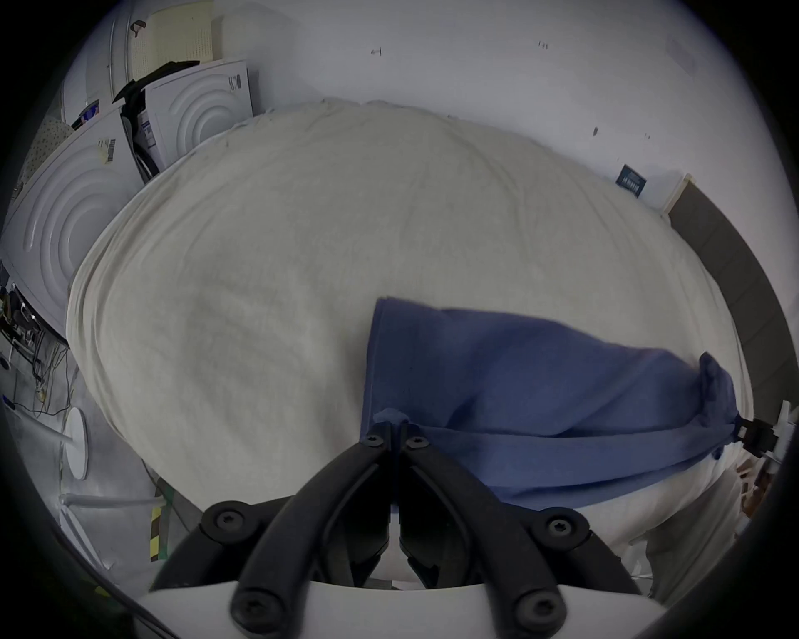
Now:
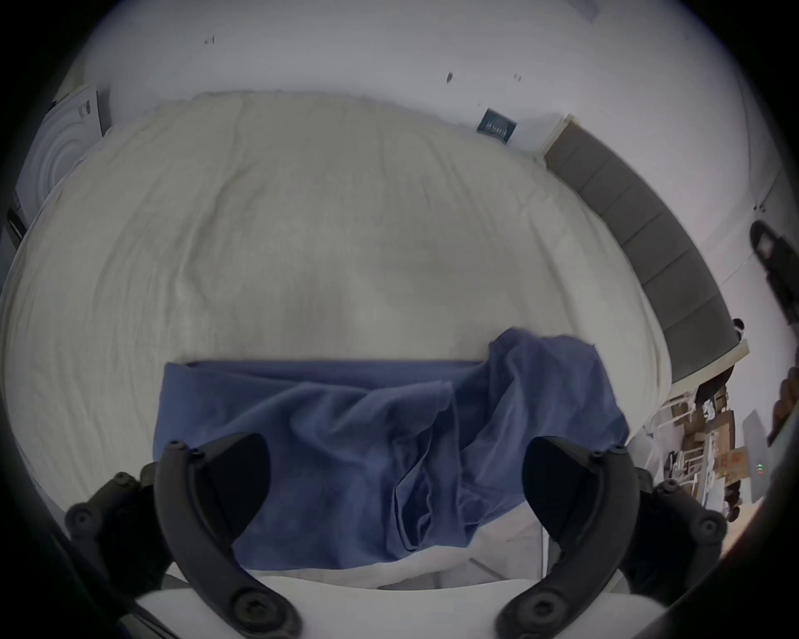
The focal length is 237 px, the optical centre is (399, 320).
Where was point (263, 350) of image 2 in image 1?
[602, 335]
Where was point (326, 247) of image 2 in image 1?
[606, 274]
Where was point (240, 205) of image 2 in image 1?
[540, 221]
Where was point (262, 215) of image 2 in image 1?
[560, 235]
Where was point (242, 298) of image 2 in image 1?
[579, 295]
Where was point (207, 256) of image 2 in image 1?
[540, 253]
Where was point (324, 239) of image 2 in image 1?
[603, 269]
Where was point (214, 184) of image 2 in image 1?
[503, 193]
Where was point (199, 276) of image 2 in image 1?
[543, 267]
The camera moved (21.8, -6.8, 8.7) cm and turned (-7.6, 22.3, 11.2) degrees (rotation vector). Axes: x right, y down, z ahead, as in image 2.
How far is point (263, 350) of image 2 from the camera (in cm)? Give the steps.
Same point in image 1: (602, 335)
Lens distortion: too large to triangulate
Depth by eye ≈ 15.7 cm
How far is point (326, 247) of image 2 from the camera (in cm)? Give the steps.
Same point in image 1: (606, 274)
Lens distortion: too large to triangulate
Depth by eye ≈ 21.5 cm
